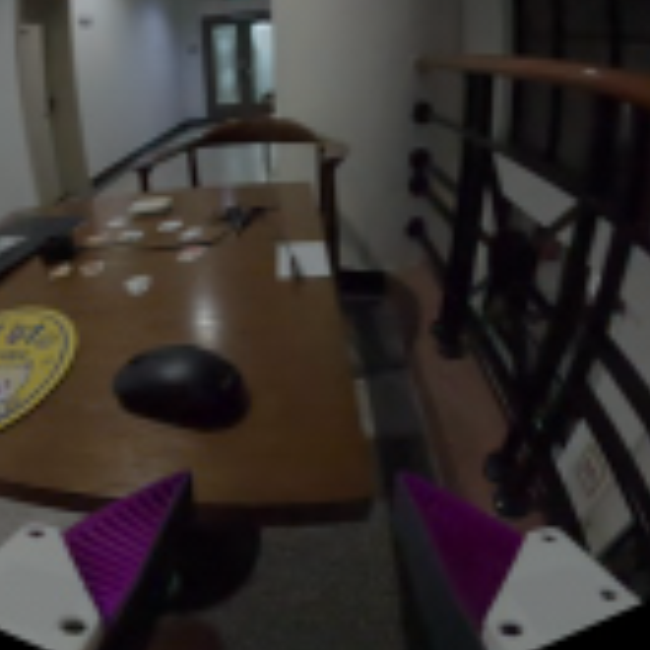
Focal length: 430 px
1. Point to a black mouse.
(184, 386)
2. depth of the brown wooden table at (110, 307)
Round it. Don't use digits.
forty-five centimetres
